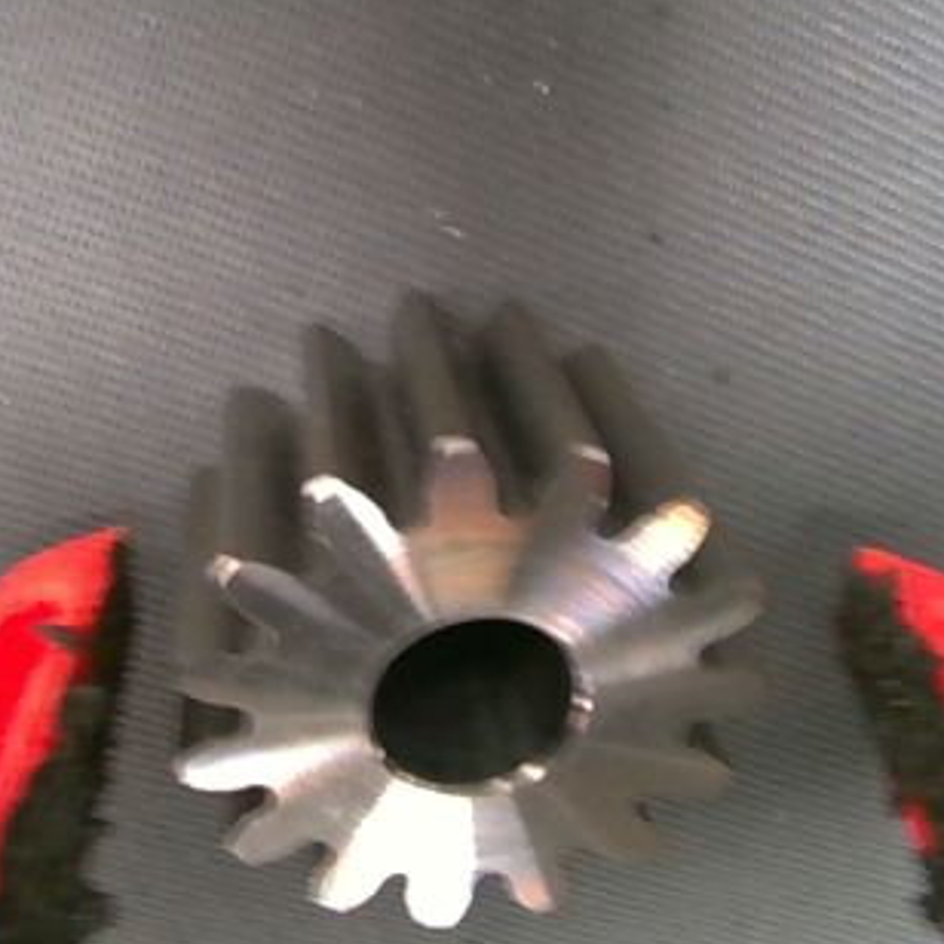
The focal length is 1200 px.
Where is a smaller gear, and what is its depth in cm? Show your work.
Position in the image: (467, 596)
Endpoints: (189, 786), (674, 463)
Size in pixels = sqrt((674 - 189)^2 + (786 - 463)^2) = 583 px
Physical size: about 4.0 cm
Distance from the camera = focal length * physical size / size in pixels = 1200 * 4.0 / 583 = 8.2 cm
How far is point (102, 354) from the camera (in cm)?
9.7
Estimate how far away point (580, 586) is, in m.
0.078
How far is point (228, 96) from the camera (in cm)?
9.0
